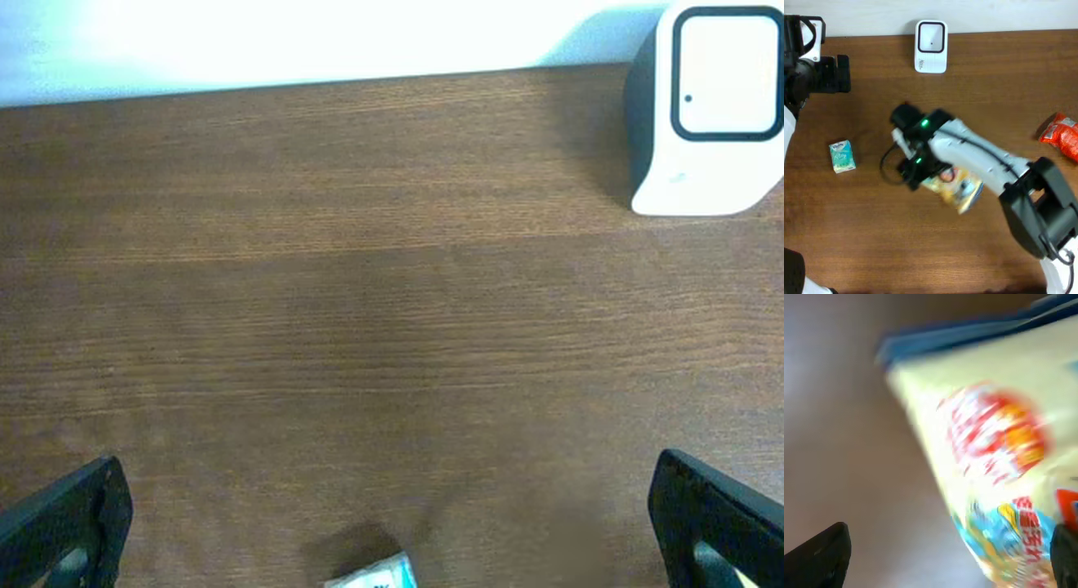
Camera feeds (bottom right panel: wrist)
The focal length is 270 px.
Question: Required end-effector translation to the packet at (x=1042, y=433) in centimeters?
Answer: 3.0 centimetres right, then 3.7 centimetres up, then 0.8 centimetres forward

